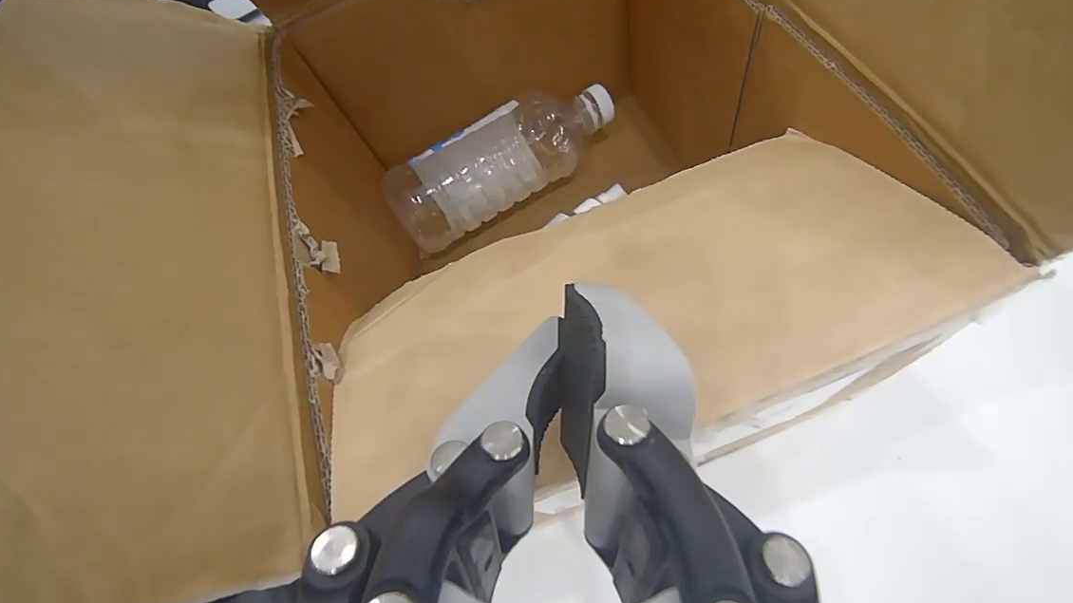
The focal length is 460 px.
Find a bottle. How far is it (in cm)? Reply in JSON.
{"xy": [531, 141], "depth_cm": 33.1}
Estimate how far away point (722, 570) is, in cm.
6.4
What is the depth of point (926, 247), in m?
0.14
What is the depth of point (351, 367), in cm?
18.4
